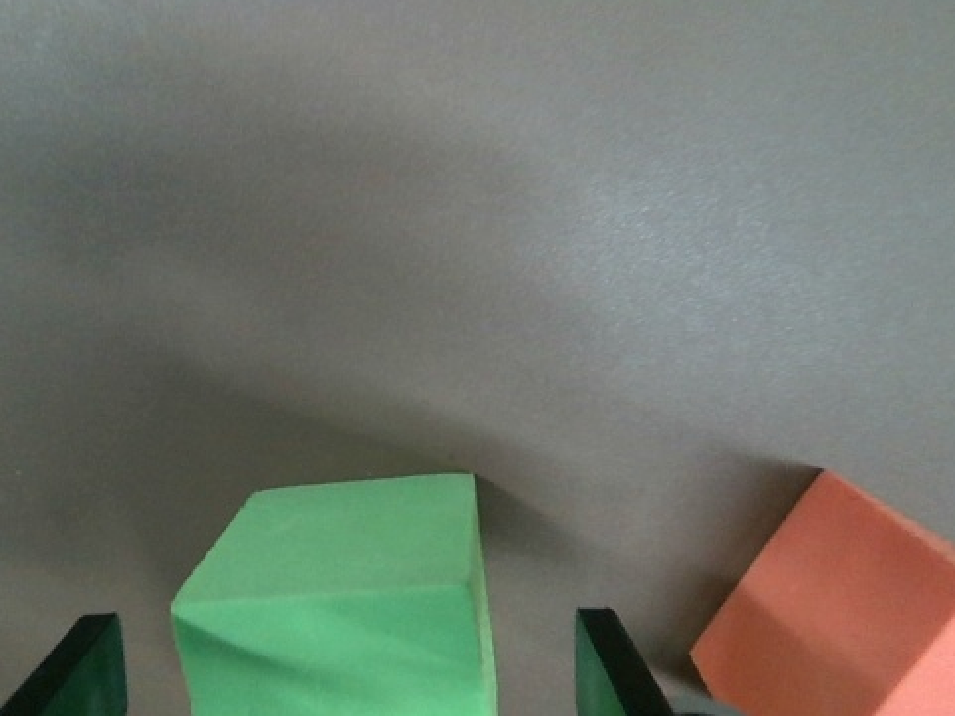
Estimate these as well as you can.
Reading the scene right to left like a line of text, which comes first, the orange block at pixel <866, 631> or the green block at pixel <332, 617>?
the orange block
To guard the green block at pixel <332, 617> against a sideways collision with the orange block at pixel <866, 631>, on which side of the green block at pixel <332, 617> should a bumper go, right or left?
right
